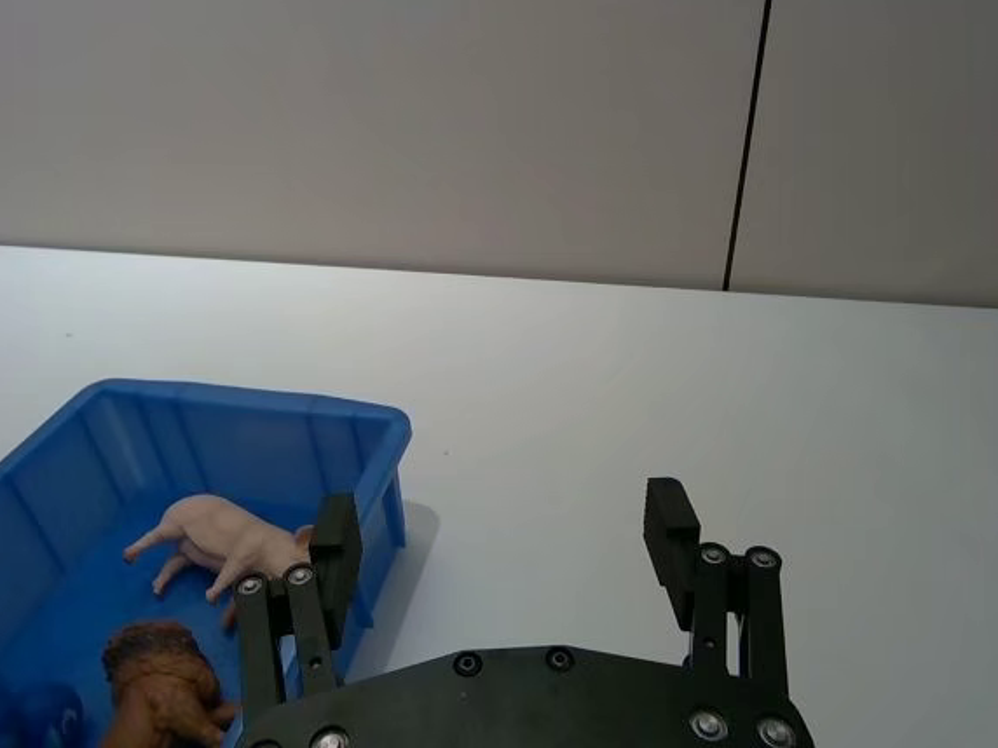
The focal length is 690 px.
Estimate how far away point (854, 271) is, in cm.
50.8
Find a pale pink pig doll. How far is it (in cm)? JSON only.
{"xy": [218, 537], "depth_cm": 31.9}
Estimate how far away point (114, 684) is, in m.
0.258
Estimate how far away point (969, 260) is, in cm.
48.1
